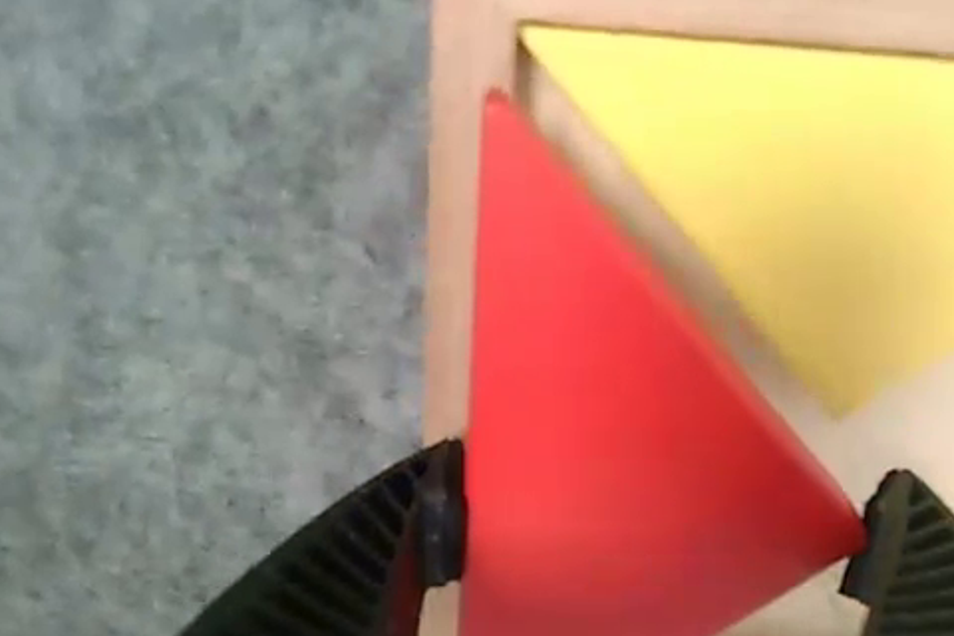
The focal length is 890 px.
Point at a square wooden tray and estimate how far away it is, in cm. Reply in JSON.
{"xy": [468, 94], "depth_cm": 10.5}
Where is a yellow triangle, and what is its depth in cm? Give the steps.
Pixel: (843, 193)
Endpoints: (820, 398), (847, 52)
Span in the image = sqrt((847 - 820)^2 + (398 - 52)^2) = 347 px
True span: about 4.8 cm
Depth = focal length * true span / span in the image = 890 * 4.8 / 347 = 12.3 cm
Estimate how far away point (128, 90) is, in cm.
11.4
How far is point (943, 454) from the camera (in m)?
0.145
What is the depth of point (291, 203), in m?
0.122
